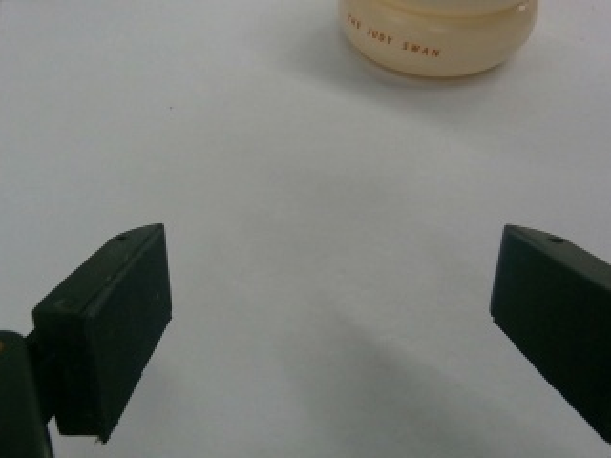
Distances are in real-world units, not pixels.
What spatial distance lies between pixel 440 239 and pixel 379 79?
0.329 ft

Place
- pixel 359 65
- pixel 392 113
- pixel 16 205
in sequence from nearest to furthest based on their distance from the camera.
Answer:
pixel 16 205, pixel 392 113, pixel 359 65

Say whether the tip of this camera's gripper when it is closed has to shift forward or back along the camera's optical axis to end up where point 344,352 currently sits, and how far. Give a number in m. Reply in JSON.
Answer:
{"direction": "forward", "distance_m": 0.022}

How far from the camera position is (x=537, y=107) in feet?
0.66

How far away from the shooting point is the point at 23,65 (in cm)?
23.0

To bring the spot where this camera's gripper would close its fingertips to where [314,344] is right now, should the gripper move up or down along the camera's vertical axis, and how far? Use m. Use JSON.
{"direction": "down", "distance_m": 0.029}

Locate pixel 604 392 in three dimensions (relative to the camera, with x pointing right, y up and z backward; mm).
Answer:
(50, -27, -71)

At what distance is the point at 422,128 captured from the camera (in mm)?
194

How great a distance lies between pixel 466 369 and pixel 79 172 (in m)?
0.17

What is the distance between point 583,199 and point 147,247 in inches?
6.64

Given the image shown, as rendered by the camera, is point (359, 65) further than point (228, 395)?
Yes

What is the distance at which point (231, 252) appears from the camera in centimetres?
15.7

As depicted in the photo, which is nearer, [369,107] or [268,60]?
[369,107]

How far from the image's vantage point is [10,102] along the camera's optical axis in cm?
21.1

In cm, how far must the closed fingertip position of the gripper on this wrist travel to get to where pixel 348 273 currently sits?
4.1

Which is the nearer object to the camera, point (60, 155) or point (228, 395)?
point (228, 395)

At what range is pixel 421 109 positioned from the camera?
0.20 m

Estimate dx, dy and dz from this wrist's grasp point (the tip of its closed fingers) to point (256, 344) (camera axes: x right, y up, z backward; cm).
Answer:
(-2.1, -3.0, -2.4)

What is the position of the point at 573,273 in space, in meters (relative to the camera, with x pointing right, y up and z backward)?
(0.048, -0.008, -0.076)

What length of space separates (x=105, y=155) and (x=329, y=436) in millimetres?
152

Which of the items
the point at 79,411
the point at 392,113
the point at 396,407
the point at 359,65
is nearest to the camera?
the point at 79,411

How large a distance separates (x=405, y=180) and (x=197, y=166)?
0.297ft

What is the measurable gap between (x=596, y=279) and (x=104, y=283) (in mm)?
84

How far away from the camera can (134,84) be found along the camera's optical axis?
0.22 m

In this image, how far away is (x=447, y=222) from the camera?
0.16 m

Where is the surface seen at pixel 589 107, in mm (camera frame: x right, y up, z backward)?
(135, 58, -202)

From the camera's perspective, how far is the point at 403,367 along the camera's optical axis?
132 millimetres
